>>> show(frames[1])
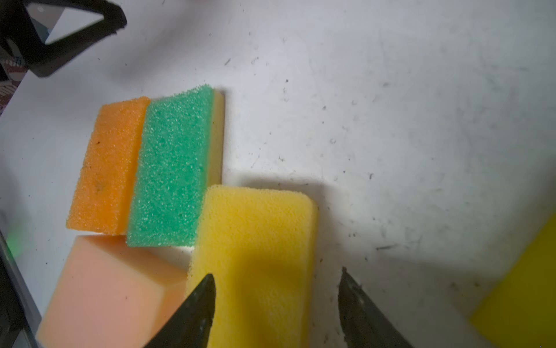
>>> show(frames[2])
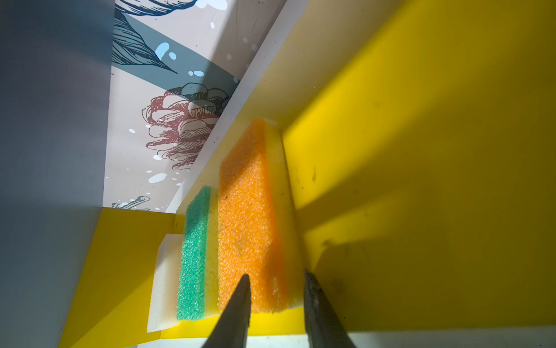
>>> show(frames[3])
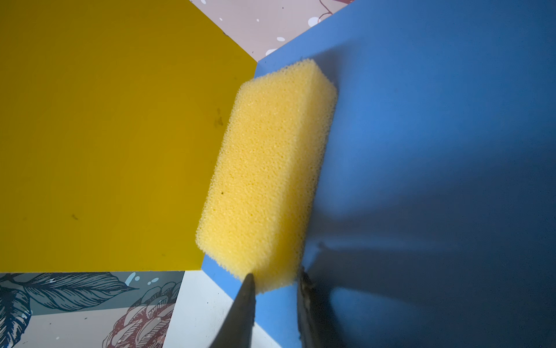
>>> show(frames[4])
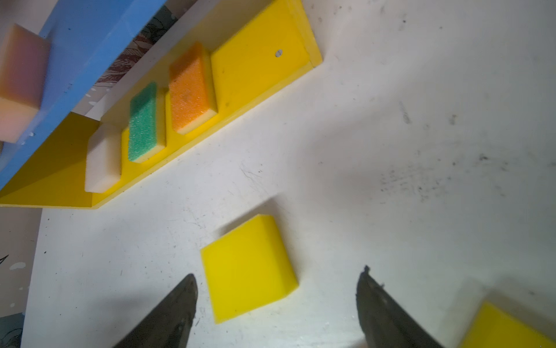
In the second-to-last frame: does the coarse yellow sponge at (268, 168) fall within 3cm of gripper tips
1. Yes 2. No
2. No
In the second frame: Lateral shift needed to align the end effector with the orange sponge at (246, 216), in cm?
1.8cm left
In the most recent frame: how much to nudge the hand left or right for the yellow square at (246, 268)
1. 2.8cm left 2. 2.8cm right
1. 2.8cm left
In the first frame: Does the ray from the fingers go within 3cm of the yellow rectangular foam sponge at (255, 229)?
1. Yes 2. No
1. Yes
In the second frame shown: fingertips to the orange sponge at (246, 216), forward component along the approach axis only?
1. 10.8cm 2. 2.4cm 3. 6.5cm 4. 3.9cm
4. 3.9cm
